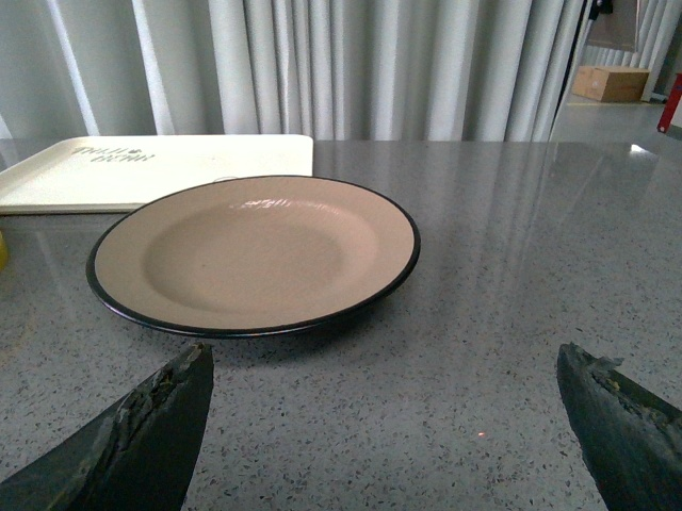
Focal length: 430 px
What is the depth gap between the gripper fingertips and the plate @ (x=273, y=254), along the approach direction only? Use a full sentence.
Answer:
Counting only the direction the gripper points, the plate @ (x=273, y=254) is ahead of the jaw tips by 22.0 centimetres.
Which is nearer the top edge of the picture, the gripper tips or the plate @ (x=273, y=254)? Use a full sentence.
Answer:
The plate @ (x=273, y=254) is nearer the top of the picture than the gripper tips.
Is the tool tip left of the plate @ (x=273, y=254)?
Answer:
No
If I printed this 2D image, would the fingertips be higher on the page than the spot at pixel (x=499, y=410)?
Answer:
Yes.
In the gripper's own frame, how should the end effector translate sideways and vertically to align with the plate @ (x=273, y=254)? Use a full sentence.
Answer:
Aligning the claw with the plate @ (x=273, y=254) in the gripper's own frame takes 6.3 centimetres to the left and 9.6 centimetres down.
